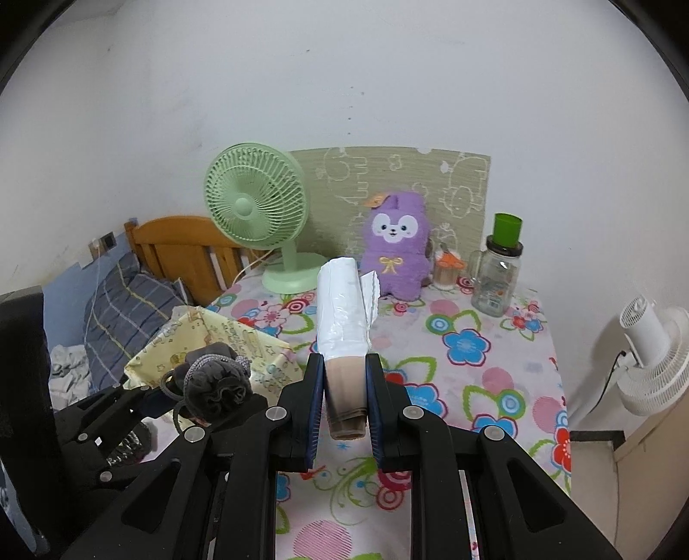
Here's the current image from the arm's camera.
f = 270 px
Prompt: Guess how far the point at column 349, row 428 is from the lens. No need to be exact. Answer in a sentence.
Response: That's 11 centimeters.

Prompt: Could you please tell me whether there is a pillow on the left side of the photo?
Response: Yes, there is.

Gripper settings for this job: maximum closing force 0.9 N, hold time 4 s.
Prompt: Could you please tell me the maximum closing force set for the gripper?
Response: The maximum closing force is set to 0.9 N.

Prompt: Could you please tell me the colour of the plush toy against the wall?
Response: The plush toy is purple.

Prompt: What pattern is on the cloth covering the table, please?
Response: Colourful flowers and circles

